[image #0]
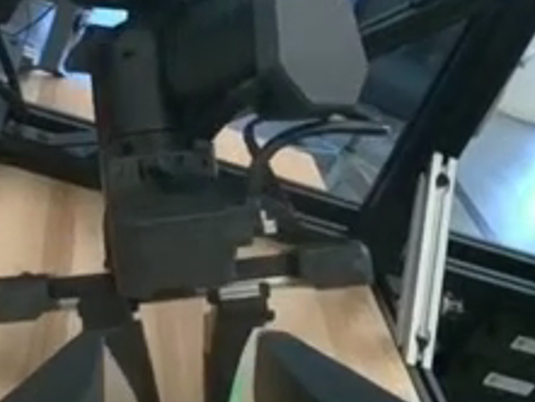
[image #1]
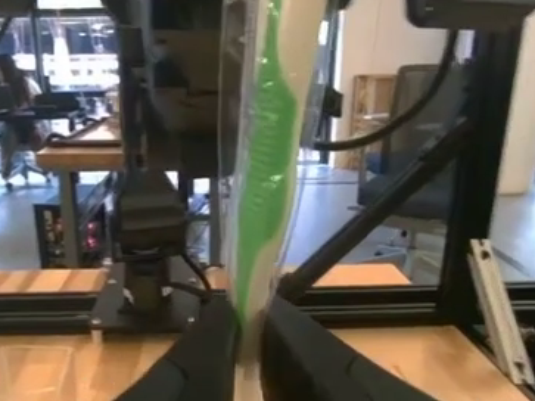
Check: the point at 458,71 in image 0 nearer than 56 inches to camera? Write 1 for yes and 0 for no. 1
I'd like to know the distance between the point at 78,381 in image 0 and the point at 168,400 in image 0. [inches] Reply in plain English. 13.6 inches
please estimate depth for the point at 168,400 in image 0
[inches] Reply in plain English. Approximately 16.5 inches.
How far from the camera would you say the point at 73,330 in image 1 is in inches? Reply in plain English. Estimated at 20.4 inches.
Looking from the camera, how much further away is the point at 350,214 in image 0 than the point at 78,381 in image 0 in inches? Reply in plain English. Roughly 22.5 inches.
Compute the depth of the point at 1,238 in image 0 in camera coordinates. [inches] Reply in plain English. It's 18.6 inches away.
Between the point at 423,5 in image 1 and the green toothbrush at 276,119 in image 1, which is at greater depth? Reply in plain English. The point at 423,5 in image 1, it's more distant.
